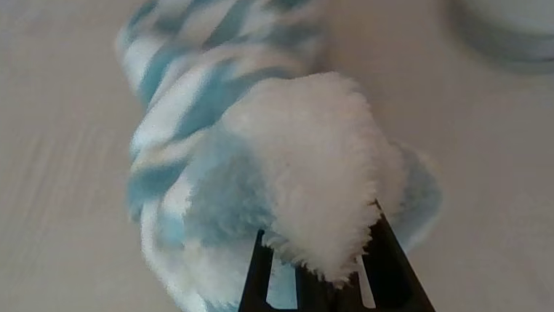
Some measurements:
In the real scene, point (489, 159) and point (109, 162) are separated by 0.33 m, point to point.
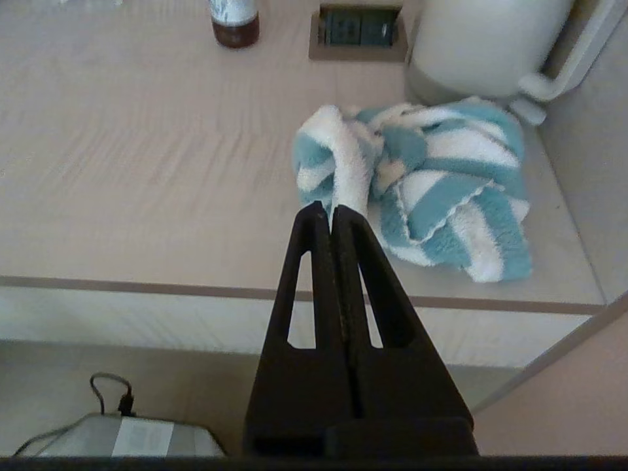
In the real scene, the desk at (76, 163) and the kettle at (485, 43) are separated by 0.45 m, point to point.
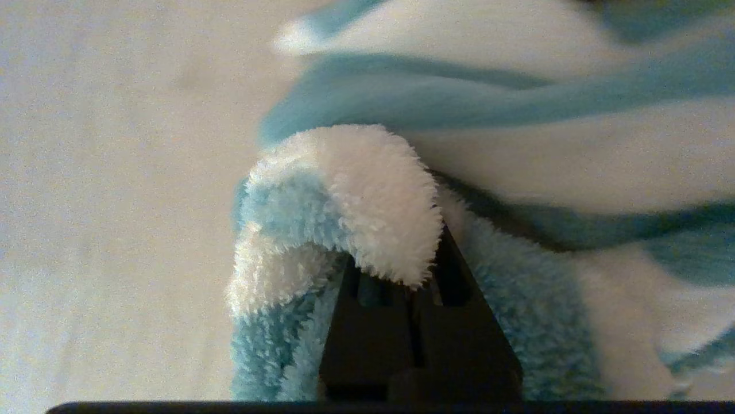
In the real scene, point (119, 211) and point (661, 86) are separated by 0.30 m, point to point.
